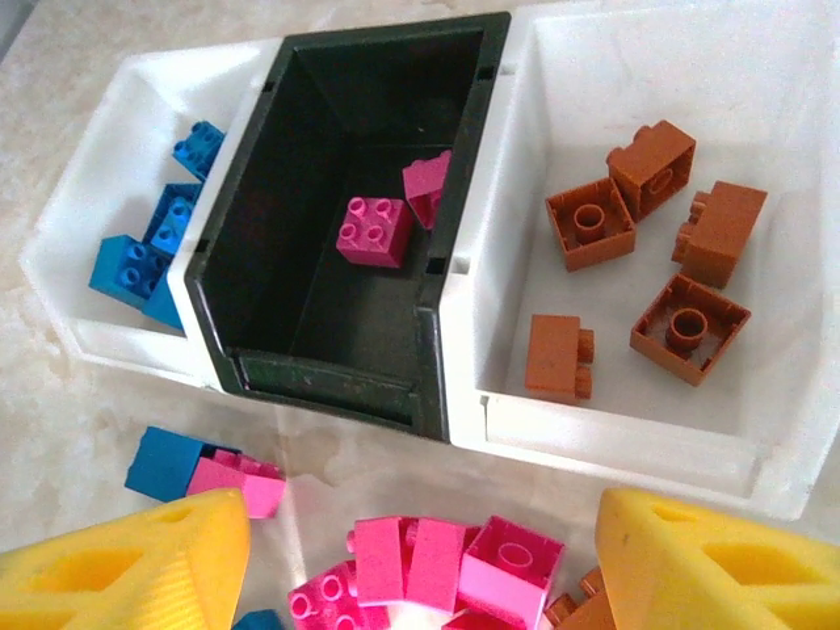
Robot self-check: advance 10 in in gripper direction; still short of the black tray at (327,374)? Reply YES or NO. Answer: NO
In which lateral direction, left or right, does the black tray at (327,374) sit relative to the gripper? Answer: left
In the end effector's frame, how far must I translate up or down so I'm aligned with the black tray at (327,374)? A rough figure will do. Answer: 5 cm down
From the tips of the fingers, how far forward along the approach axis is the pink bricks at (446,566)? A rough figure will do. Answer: 6 cm
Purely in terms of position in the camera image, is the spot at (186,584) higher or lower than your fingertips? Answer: lower
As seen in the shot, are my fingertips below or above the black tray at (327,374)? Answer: below
